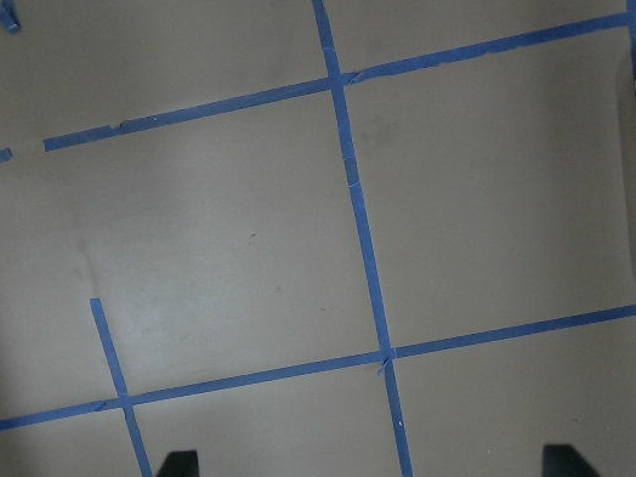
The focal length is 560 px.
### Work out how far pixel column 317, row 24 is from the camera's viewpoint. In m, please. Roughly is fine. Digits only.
0.45

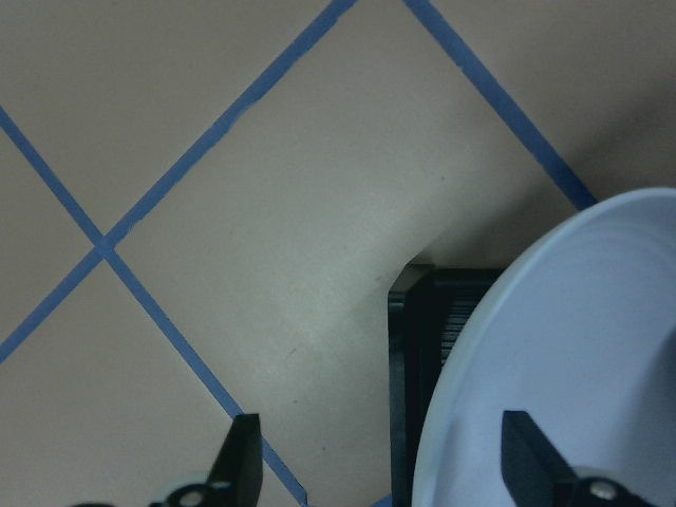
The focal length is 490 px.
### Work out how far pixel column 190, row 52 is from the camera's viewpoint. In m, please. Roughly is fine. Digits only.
0.28

